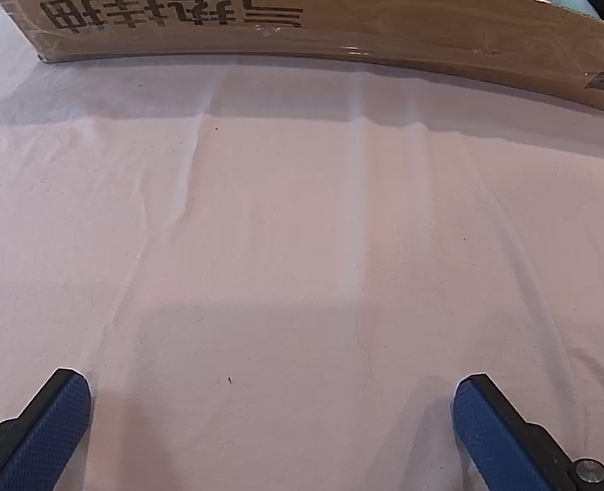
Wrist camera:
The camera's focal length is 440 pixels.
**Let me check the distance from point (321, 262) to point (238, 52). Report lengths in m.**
About 0.133 metres

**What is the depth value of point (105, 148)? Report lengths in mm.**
About 168 millimetres

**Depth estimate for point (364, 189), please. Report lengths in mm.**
About 162 millimetres

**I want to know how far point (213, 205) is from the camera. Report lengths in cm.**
About 15.2 centimetres

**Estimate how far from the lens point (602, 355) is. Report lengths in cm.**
About 12.5 centimetres

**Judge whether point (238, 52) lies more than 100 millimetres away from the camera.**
Yes

